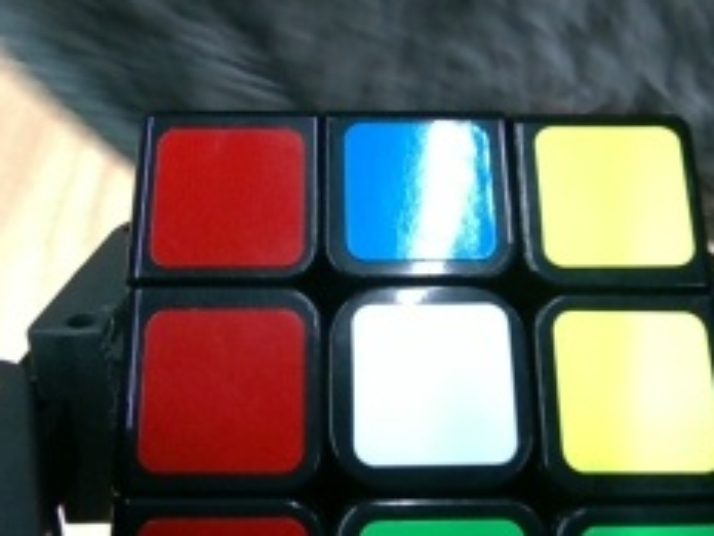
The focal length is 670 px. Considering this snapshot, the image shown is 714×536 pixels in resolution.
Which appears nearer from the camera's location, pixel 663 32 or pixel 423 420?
pixel 423 420

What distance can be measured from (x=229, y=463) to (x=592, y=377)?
39 millimetres

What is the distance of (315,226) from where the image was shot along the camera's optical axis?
0.246 feet

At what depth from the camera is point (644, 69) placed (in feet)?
0.32

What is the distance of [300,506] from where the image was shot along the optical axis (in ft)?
0.22

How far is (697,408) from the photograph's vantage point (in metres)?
0.07

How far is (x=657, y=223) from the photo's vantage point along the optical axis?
7.5 cm

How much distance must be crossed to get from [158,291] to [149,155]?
0.054 feet

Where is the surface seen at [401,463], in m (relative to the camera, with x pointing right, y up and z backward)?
(0.004, -0.020, -0.068)

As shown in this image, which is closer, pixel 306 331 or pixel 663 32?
pixel 306 331

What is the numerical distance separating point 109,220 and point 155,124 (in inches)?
5.94

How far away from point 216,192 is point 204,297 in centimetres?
1.2

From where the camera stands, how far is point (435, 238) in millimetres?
75

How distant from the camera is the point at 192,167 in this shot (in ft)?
0.25

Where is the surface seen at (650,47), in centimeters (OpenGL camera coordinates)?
(4.2, 3.1, -9.6)

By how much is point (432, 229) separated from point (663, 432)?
32 mm

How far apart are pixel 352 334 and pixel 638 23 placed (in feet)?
0.20

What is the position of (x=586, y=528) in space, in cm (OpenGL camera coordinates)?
(2.2, -2.6, -6.6)

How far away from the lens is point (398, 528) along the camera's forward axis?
0.215 ft

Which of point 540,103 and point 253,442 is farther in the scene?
point 540,103

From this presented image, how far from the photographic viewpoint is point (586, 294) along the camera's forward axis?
74mm
